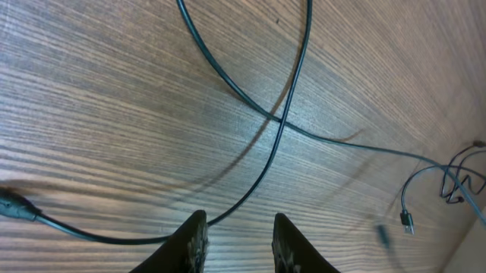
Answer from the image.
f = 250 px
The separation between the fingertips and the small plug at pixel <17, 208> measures 4.8 inches.
